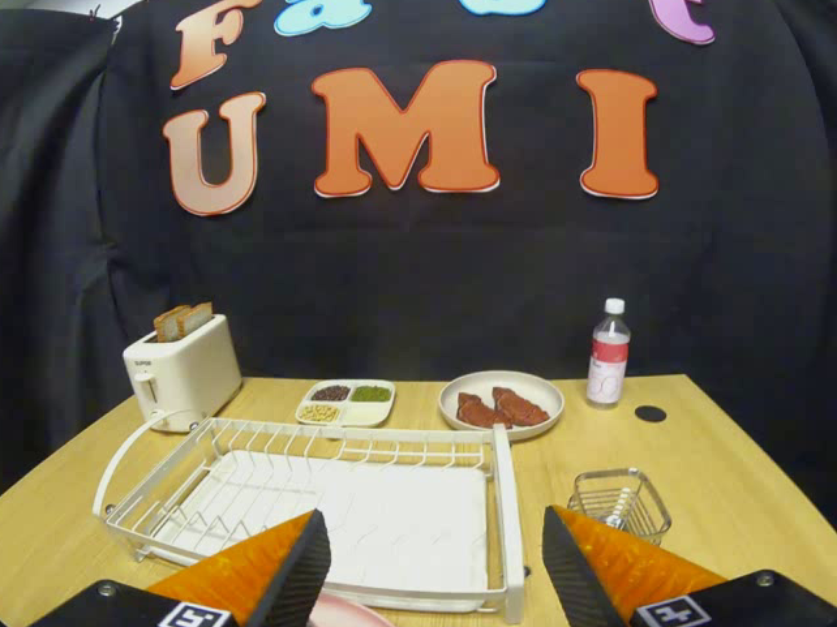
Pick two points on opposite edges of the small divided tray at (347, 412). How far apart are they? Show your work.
Actual span: about 14.7 cm
Edge pixels: (300, 402), (393, 402)
Span in the image = 393 - 300 = 93 px
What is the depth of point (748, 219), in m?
0.632
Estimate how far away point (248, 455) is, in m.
0.491
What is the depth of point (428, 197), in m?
0.712
